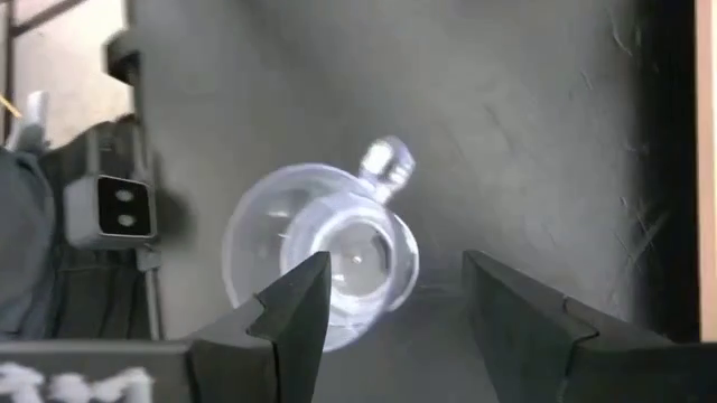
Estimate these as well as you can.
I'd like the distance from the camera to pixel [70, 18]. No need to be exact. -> 1596 millimeters
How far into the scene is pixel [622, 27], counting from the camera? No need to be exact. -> 193 millimeters
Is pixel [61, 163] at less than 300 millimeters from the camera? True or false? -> false
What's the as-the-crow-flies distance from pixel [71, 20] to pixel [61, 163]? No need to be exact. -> 1435 millimeters
